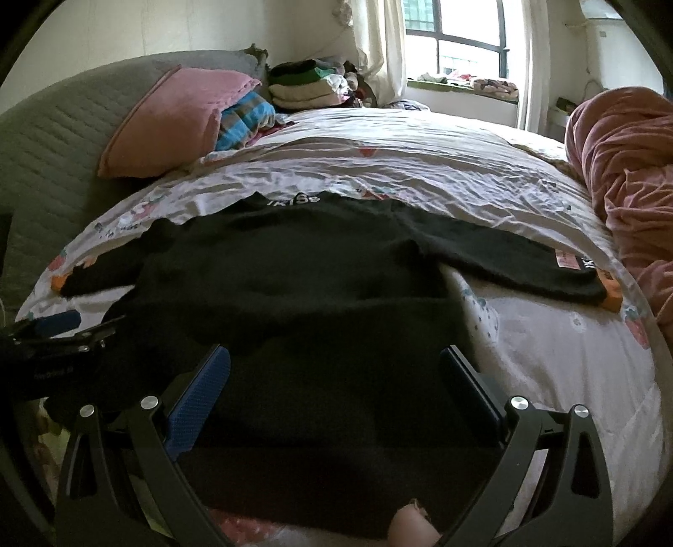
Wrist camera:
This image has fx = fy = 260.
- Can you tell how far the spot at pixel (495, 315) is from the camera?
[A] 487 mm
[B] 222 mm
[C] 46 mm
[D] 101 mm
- [B]
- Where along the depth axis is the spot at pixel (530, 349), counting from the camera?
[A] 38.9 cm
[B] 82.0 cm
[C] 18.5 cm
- [C]
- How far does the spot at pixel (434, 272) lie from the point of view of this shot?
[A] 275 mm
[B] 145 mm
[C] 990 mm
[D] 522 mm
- [A]
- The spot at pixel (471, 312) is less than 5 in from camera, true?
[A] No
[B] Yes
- [A]
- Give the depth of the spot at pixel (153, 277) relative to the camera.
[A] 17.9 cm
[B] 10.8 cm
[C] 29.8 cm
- [C]
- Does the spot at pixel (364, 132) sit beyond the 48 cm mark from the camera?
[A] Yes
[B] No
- [A]
